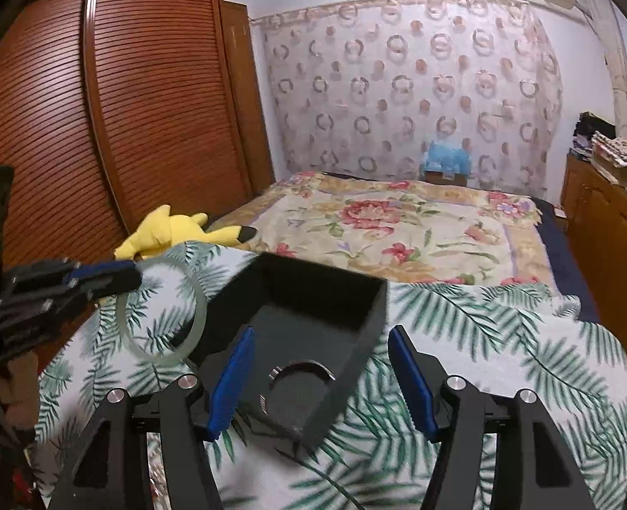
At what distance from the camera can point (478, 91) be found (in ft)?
4.183

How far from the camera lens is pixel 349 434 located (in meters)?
0.149

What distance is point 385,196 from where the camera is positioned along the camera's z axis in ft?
3.870

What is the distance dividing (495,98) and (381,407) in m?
1.993

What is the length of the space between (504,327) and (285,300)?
8.50 inches

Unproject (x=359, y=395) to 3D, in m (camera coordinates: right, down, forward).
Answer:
(0.034, 0.104, 0.174)

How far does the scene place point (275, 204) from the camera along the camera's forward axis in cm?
117.9

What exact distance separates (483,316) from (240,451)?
9.40 inches

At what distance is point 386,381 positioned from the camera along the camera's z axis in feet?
0.589

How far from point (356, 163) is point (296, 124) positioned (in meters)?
0.619

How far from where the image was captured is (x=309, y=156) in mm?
2165

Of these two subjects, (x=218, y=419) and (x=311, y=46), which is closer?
(x=218, y=419)

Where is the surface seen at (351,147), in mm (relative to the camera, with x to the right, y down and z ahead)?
(297, -861, 1955)

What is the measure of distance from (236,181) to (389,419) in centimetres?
133.3

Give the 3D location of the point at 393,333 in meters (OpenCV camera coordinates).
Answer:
(0.035, 0.034, 0.106)

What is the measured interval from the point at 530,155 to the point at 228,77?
197.2 cm

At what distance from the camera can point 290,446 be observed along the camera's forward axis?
0.148m

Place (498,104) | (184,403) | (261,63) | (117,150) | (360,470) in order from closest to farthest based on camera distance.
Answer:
(184,403), (360,470), (117,150), (498,104), (261,63)

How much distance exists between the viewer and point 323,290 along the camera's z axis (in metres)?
0.225

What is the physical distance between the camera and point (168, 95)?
0.822 meters

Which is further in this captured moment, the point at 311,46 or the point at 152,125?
the point at 311,46

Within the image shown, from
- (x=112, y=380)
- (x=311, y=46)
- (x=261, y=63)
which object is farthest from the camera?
(x=261, y=63)

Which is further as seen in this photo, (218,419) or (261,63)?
(261,63)
